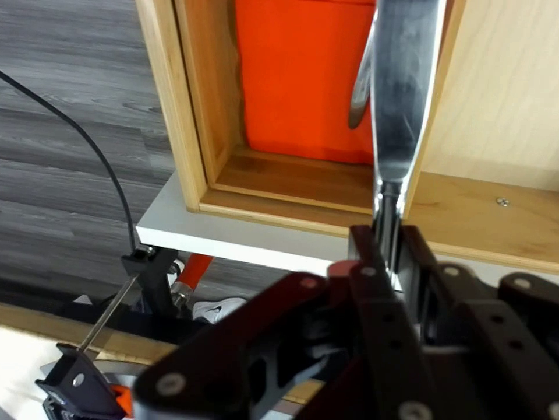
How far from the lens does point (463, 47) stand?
0.28m

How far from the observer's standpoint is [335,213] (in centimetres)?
31.8

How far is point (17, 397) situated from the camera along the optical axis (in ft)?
1.55

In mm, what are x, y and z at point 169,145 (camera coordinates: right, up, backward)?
(-352, 207, -1400)

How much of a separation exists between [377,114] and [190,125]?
0.17 metres

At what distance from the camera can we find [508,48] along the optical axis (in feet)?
0.88

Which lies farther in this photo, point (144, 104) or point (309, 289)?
point (144, 104)

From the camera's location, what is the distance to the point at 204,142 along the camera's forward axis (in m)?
0.31

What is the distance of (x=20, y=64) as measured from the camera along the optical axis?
1338mm

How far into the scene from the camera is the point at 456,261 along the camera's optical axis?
0.978 feet

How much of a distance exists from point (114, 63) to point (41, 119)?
1.330 ft

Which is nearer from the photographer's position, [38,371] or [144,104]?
[38,371]

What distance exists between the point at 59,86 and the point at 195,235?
125.7cm

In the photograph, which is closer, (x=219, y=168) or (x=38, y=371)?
(x=219, y=168)

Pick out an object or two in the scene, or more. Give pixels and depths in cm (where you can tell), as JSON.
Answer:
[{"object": "fork", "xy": [362, 87]}, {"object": "silvery knife", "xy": [406, 87], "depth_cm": 14.9}]

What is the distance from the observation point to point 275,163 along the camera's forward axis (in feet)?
1.15

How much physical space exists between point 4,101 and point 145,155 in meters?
0.48

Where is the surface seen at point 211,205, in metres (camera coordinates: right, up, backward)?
(-0.051, 0.004, -0.330)
